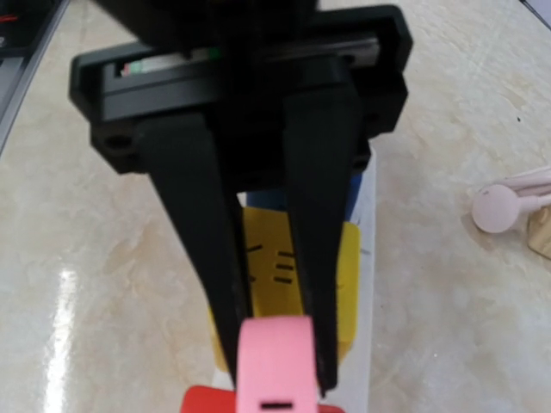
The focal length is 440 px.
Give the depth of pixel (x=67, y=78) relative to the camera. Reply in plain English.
In this image, the depth of pixel (x=67, y=78) is roughly 38.8 centimeters.
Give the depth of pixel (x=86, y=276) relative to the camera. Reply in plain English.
In this image, the depth of pixel (x=86, y=276) is roughly 26.4 centimeters.
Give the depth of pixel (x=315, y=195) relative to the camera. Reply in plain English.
In this image, the depth of pixel (x=315, y=195) is roughly 10.9 centimeters.
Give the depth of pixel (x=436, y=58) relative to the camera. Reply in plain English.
In this image, the depth of pixel (x=436, y=58) is roughly 48.0 centimeters.
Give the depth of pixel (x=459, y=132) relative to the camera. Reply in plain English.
In this image, the depth of pixel (x=459, y=132) is roughly 39.7 centimeters.
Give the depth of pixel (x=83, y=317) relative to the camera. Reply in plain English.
In this image, the depth of pixel (x=83, y=317) is roughly 24.7 centimeters.
